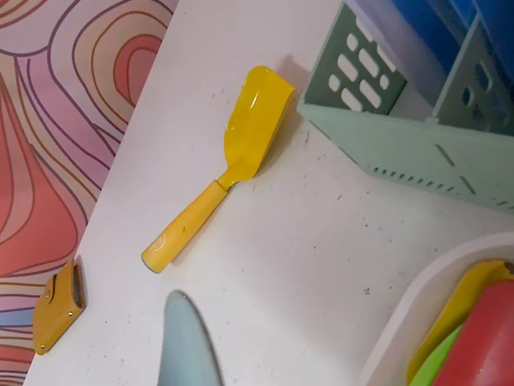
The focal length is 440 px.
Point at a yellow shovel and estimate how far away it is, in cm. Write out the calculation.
Location: (265, 91)
Endpoints: (171, 261), (280, 76)
Size in pixels = √((280 - 171)² + (261 - 76)²) = 215 px
Real size ≈ 18.4 cm
Distance from the camera = focal length · real size / size in pixels = 440 · 18.4 / 215 = 37.7 cm
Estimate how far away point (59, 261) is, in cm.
66.2
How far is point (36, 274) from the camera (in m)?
0.65
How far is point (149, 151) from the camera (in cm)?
53.8
